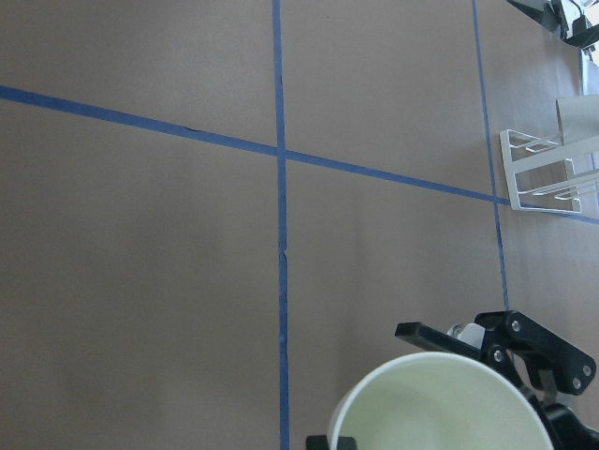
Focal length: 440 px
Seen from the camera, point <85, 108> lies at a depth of 0.344 meters.
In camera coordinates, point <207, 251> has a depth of 0.383 meters.
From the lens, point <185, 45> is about 0.405 meters away.
